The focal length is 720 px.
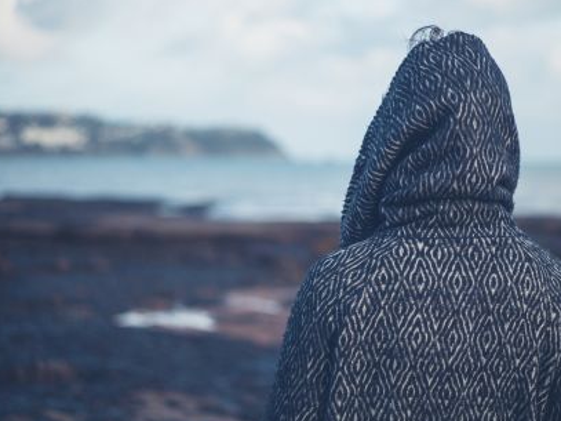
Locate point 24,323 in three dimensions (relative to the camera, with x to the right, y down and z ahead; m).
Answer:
(-3.38, 1.50, 9.82)

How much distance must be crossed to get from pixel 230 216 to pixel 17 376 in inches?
1324

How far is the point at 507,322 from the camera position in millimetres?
1590

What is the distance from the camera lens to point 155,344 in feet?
29.2

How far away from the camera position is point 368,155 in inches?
66.9

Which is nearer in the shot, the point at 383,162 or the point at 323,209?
the point at 383,162

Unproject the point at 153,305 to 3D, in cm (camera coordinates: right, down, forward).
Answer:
(-208, 157, 1205)

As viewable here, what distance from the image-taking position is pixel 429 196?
1.52m

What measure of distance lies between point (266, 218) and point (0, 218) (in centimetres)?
1569

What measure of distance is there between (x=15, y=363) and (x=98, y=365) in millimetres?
805

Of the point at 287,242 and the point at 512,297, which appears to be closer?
the point at 512,297

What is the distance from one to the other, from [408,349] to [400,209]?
32cm

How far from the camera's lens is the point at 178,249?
2004cm

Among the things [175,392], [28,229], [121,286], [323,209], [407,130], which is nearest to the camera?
[407,130]

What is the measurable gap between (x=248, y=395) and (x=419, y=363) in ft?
18.5

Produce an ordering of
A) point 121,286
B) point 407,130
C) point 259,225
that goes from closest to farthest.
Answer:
point 407,130 → point 121,286 → point 259,225

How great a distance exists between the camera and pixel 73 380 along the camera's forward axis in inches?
283

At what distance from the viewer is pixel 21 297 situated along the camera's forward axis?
38.9 ft

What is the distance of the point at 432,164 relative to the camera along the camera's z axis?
1543mm

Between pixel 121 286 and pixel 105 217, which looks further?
pixel 105 217

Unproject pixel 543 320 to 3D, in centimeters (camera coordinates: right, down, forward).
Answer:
(60, 25, 159)

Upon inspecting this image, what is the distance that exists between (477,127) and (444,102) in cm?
9

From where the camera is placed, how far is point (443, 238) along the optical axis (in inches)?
61.1
